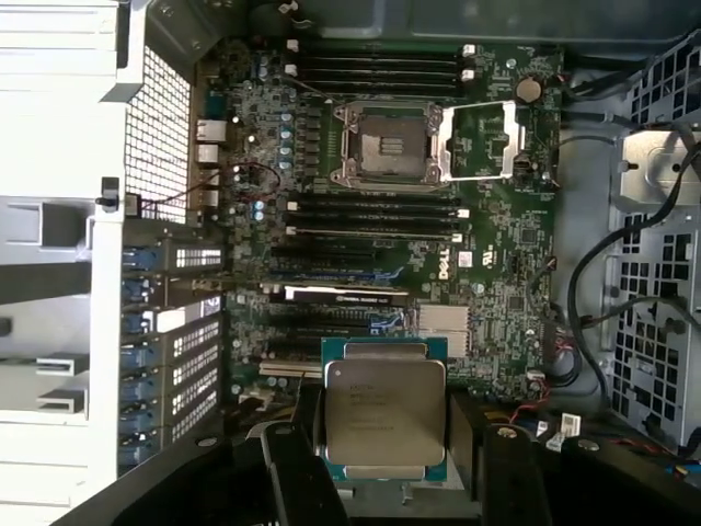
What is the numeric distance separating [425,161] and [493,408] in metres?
0.21

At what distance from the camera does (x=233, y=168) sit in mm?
376

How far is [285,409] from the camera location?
375 mm

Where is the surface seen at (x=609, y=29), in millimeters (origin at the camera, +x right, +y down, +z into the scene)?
(208, -193, 345)

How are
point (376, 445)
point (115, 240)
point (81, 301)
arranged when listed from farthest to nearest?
point (81, 301) > point (115, 240) > point (376, 445)

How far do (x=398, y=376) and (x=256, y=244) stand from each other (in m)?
0.26

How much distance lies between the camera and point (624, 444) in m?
0.32

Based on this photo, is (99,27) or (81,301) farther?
(81,301)

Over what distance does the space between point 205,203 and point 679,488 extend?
13.84 inches

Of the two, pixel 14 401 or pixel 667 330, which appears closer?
pixel 667 330

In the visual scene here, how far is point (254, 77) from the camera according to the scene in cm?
37.8

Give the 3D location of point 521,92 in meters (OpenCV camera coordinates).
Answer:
(0.145, -0.149, 0.365)

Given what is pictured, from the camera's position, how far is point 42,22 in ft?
0.82

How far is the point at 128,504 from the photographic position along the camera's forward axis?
0.256 feet

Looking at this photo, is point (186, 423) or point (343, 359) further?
point (186, 423)

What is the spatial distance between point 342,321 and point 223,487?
283mm

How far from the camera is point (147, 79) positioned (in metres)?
0.28

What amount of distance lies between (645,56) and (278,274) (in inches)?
14.77

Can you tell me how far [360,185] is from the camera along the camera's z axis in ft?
1.23

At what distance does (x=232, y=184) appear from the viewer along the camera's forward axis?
14.88 inches

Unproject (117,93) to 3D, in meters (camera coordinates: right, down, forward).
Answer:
(-0.130, -0.097, 0.238)

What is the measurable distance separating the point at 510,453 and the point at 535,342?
0.30m

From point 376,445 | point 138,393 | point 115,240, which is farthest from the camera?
point 138,393
